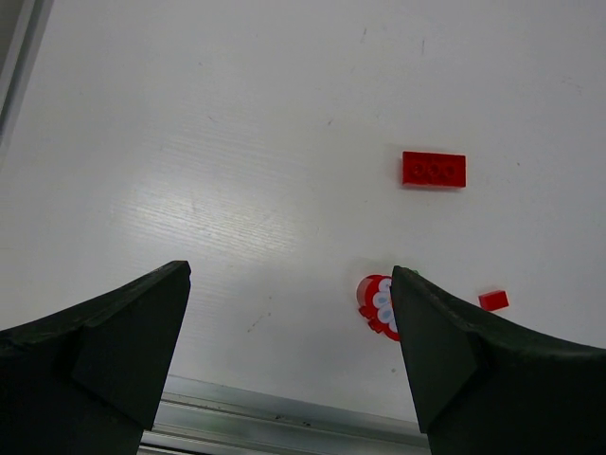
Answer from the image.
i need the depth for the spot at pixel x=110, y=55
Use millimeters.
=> 358 mm
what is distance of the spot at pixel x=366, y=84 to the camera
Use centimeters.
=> 38.1 cm
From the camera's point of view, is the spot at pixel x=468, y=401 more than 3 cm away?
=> yep
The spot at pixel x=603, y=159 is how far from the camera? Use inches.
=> 15.8 in
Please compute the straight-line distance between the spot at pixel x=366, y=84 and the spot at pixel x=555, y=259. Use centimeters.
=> 26.8 cm
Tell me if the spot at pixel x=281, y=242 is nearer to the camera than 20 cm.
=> nope
